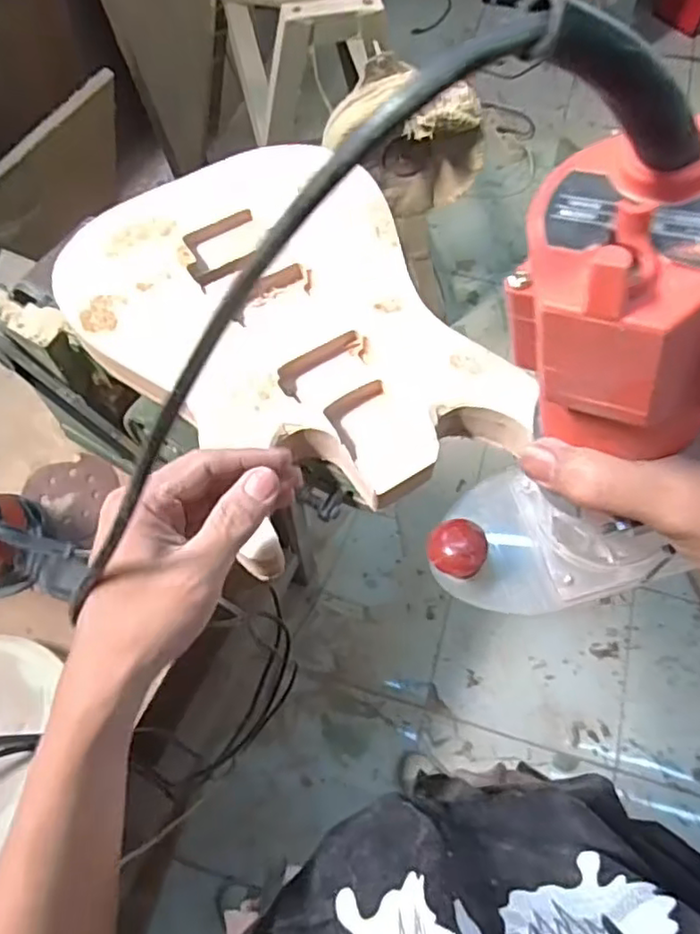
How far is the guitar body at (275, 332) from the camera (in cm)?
54.4
